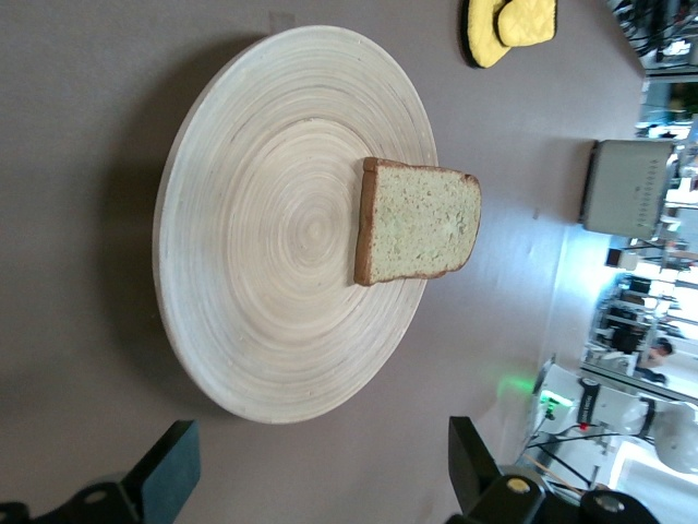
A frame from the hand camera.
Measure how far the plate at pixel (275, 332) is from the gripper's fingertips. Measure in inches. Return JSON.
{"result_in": 6.9}
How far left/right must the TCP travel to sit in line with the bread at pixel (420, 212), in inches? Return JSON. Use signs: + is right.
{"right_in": 2.9}
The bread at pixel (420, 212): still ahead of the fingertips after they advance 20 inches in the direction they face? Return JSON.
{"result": false}
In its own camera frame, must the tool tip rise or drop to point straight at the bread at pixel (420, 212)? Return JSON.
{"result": "up"}
